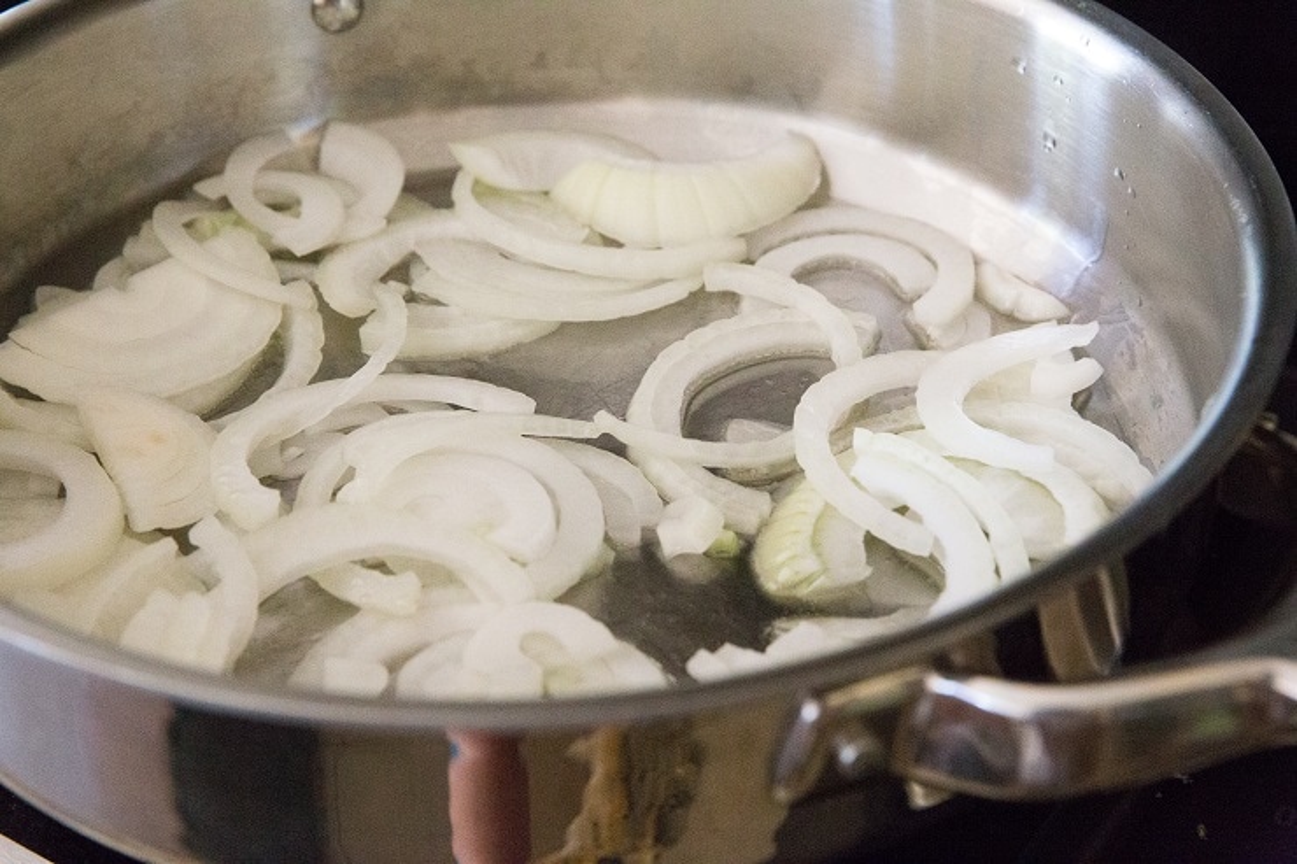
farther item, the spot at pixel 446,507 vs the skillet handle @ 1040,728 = spot at pixel 446,507
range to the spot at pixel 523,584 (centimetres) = 52.8
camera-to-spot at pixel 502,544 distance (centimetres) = 54.0
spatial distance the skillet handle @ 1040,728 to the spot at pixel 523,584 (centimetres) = 15.5
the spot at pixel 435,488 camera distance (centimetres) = 55.6
